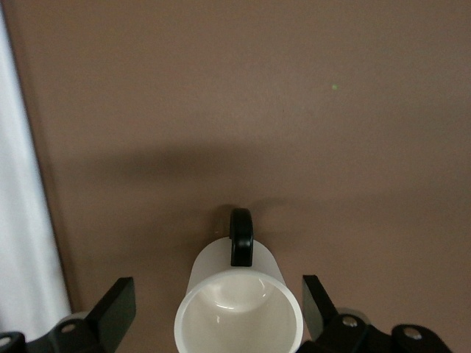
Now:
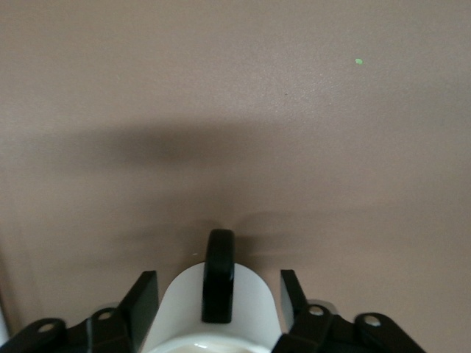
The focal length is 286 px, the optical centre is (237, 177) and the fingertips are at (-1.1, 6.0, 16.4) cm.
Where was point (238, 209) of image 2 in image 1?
[251, 196]
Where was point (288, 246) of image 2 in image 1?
[296, 224]
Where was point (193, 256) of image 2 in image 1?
[216, 233]
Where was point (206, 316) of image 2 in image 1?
[234, 261]
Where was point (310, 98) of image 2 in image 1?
[300, 113]
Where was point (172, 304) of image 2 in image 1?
[203, 266]
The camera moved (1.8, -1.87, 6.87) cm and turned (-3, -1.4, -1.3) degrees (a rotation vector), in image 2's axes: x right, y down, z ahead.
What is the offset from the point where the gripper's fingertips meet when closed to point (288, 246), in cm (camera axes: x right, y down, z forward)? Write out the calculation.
Match in image 1: (296, 224)
Lens distortion: small
Without the rotation = (296, 224) rotated by (3, 1.4, 1.3) degrees = (302, 210)
Disparity in y = 210 - 246 = -36 px
Pixels from centre = 210 - 177 = 33 px
Depth = (focal length × move down - pixels from centre × move ahead) / disparity = (286 × (-1.87) - 33 × 6.87) / (-36) = (-534.82 - 226.71) / (-36) = -761.53 / (-36) = 21.2 cm
Right of the camera = (x - centre x) × depth / focal length = (288 - 237) × 21.2 / 286 = 3.8 cm
Down from the camera = (y - centre y) × depth / focal length = (246 - 177) × 21.2 / 286 = 5.1 cm
Offset = (right, down, depth) - fingertips = (3.8, 5.1, 21.2) - (-1.1, 6.0, 16.4) = (4.9, -0.9, 4.8) cm
Would the fingertips close on that exact spot? no
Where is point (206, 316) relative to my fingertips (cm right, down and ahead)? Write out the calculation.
Match in image 1: (234, 261)
Lens distortion: small
Without the rotation = (234, 261) rotated by (3, 1.4, 1.3) degrees = (239, 245)
Disparity in y = 245 - 316 = -71 px
Pixels from centre = 245 - 177 = 68 px
Depth = (focal length × move down - pixels from centre × move ahead) / disparity = (286 × (-1.87) - 68 × 6.87) / (-71) = (-534.82 - 467.16) / (-71) = -1001.98 / (-71) = 14.1 cm
Right of the camera = (x - centre x) × depth / focal length = (206 - 237) × 14.1 / 286 = -1.5 cm
Down from the camera = (y - centre y) × depth / focal length = (316 - 177) × 14.1 / 286 = 6.9 cm
Offset = (right, down, depth) - fingertips = (-1.5, 6.9, 14.1) - (-1.1, 6.0, 16.4) = (-0.4, 0.9, -2.3) cm
Would the fingertips close on that exact spot? yes
